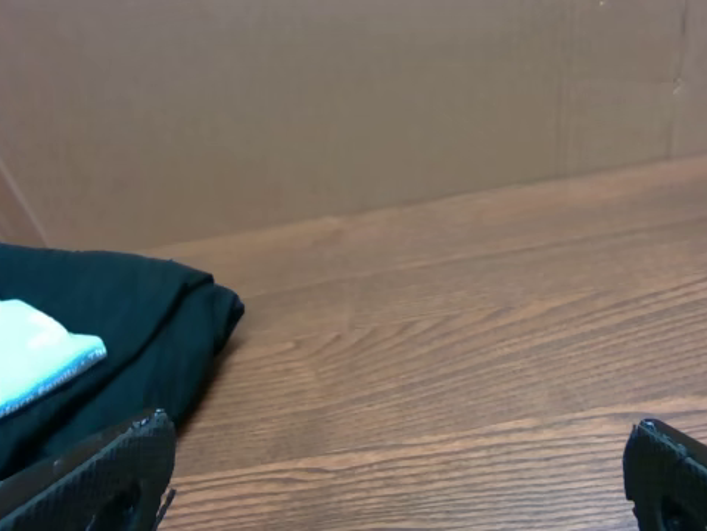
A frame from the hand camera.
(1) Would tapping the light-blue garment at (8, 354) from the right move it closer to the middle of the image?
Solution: No
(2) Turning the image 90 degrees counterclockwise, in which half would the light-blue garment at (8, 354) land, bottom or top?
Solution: Bottom
